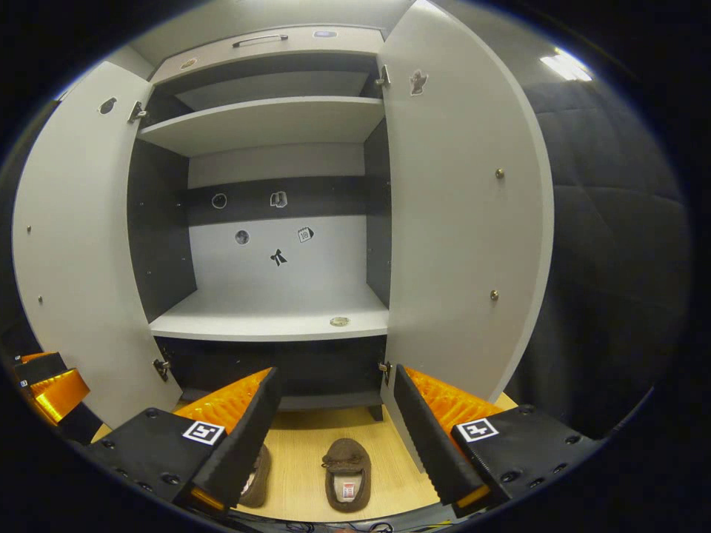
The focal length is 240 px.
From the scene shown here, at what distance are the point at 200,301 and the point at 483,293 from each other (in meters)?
0.55

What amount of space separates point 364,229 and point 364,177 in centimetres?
16.1

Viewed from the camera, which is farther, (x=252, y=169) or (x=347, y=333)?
(x=252, y=169)

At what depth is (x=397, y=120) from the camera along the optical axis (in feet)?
0.93

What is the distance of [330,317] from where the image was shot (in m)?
0.42

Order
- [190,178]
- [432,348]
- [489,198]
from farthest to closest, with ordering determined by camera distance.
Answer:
[190,178]
[432,348]
[489,198]

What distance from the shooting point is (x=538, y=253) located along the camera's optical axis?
114mm

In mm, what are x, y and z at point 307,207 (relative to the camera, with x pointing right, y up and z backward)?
(-121, 174, -586)

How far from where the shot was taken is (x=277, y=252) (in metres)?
0.60

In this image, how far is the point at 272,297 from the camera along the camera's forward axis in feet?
1.68

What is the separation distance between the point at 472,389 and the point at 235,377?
530 mm

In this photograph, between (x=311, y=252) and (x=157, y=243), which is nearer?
(x=157, y=243)

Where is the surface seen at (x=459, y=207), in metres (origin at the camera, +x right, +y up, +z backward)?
(0.095, 0.060, -0.194)

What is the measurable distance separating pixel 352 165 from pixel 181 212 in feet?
1.56

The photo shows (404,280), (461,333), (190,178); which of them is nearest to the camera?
(461,333)

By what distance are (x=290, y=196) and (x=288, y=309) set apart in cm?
32.6

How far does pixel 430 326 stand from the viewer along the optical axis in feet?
0.85

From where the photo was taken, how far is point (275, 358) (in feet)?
1.87

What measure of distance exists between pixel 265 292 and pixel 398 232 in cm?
37.8

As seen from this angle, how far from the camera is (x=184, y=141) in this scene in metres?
0.34

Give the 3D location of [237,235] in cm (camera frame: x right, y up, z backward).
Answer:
(-30.9, 9.4, -56.3)

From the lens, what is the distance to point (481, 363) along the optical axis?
165 mm

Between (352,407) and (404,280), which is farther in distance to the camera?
(352,407)
